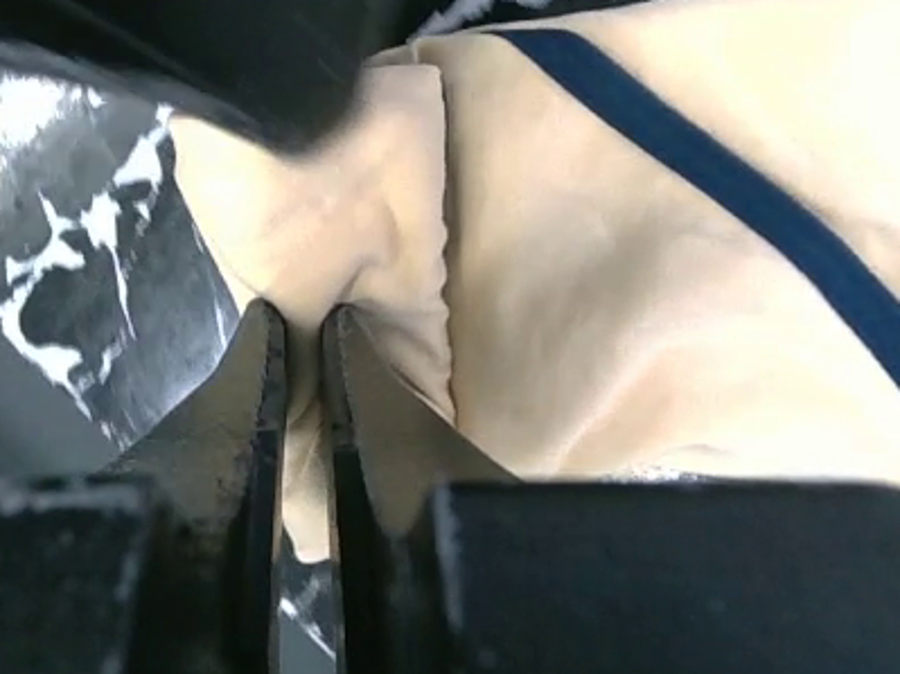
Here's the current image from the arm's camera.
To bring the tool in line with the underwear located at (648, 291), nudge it right.
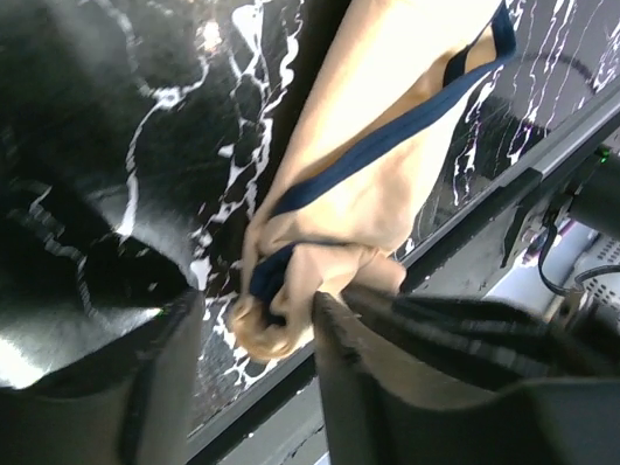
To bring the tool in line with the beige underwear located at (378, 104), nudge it right.
